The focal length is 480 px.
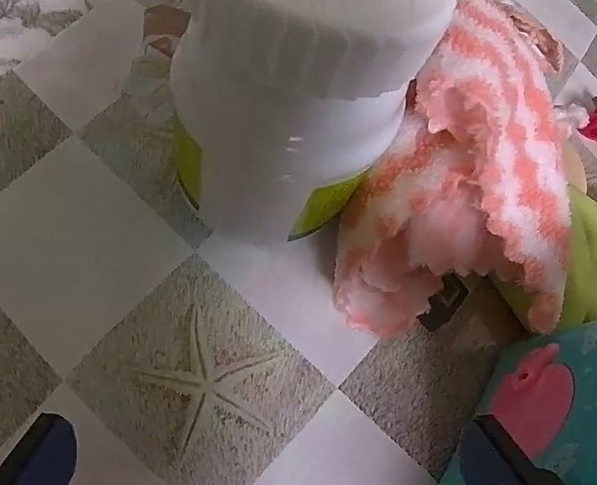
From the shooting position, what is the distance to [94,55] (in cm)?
17.2

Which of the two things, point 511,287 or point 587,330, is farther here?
point 511,287

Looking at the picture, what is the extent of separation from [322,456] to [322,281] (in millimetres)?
59

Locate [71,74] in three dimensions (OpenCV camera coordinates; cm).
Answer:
(-9.0, -7.0, 16.8)

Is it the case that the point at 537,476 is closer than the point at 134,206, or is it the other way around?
the point at 537,476

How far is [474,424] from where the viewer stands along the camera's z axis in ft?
0.330

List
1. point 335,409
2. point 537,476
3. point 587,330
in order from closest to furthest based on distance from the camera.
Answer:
point 537,476
point 587,330
point 335,409

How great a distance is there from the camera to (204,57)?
8.6 centimetres

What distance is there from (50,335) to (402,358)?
4.70 inches

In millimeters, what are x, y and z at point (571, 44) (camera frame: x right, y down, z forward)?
(173, -128, 245)

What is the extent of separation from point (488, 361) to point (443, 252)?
53 mm

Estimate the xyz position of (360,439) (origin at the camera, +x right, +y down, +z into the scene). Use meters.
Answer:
(0.021, 0.065, 0.147)

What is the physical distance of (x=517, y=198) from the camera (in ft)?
0.422

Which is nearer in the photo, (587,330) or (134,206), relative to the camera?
(587,330)

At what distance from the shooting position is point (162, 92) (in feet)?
0.566

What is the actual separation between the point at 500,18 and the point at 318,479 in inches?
6.02

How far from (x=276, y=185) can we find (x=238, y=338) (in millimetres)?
61

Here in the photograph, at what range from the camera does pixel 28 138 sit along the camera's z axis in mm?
156

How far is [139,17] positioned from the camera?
0.183 meters

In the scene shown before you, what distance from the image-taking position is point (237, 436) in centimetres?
13.9

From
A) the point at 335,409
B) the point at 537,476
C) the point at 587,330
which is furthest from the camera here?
the point at 335,409

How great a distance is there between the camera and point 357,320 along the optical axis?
0.150 metres

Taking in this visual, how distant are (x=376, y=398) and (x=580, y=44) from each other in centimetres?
25.8
